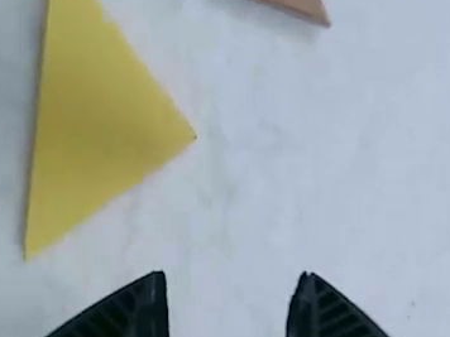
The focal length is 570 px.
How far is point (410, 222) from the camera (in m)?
0.179
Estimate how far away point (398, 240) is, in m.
0.180
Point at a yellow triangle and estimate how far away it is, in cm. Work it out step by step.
Pixel: (111, 128)
Endpoints: (39, 104), (185, 118)
Apparent size = √((185 - 39)² + (118 - 104)²) = 147 px
Real size ≈ 4.2 cm
Distance from the camera = focal length · real size / apparent size = 570 · 4.2 / 147 = 16.3 cm
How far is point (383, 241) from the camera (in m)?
0.180
